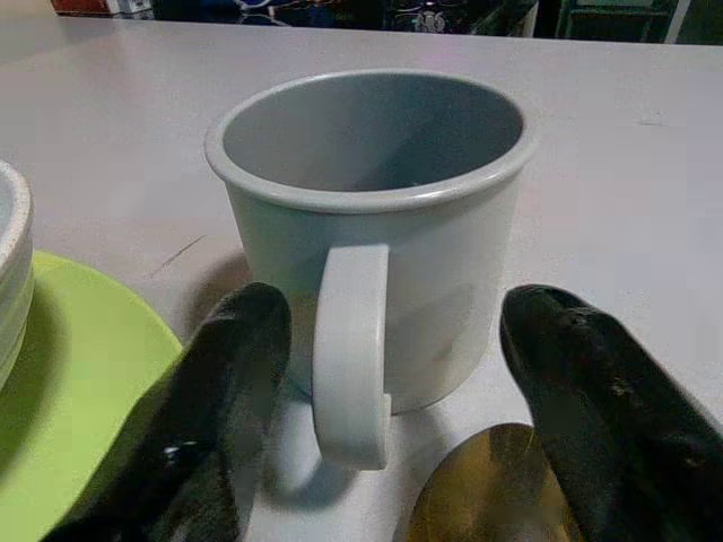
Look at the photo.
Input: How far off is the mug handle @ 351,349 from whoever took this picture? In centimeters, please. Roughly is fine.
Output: 8 cm
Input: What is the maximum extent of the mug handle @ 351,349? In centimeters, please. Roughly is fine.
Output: 4 cm
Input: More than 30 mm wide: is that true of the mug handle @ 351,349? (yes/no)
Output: No
